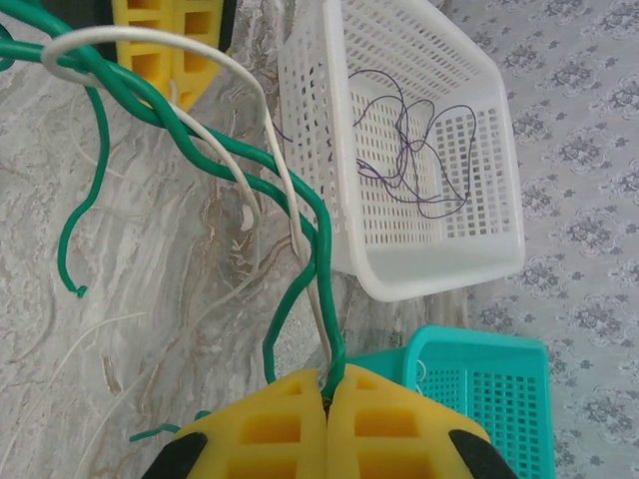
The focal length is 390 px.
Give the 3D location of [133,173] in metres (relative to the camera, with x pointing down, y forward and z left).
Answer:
(-0.044, 0.254, 0.123)

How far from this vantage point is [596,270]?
51.0 cm

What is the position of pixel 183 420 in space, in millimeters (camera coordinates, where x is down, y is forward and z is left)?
(121, 260, 92)

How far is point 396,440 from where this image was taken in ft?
0.199

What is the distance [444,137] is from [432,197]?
8.5cm

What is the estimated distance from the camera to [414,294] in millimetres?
287

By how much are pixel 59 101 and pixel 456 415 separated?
0.866 feet

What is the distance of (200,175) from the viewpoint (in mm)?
289

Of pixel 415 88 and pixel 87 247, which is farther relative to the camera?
pixel 415 88

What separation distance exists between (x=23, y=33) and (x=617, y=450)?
0.697 m

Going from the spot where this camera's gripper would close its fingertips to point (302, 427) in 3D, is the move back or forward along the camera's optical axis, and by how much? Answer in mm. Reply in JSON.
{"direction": "back", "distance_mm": 28}

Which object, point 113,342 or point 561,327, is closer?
point 113,342

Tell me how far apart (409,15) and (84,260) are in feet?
1.102

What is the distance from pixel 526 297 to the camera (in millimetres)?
563

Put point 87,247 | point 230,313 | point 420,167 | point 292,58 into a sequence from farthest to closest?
point 420,167, point 292,58, point 230,313, point 87,247

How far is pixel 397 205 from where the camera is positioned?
469 millimetres

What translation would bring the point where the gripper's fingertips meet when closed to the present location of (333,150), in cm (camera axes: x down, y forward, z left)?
(-9.3, 15.7, -0.7)

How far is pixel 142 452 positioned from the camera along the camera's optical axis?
239 millimetres

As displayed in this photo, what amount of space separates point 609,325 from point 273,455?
579 millimetres

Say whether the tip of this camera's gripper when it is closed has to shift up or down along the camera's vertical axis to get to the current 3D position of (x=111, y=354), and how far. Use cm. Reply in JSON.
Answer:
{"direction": "down", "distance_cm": 3.4}

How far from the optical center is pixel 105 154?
0.237 metres

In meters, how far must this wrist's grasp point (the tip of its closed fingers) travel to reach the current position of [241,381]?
0.223

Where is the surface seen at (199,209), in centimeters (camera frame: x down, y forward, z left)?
(-2.3, 28.6, 8.9)

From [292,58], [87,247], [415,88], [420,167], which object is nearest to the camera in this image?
[87,247]

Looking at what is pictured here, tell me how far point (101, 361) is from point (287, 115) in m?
0.235

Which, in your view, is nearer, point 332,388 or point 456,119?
point 332,388

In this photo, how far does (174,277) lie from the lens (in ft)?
0.873
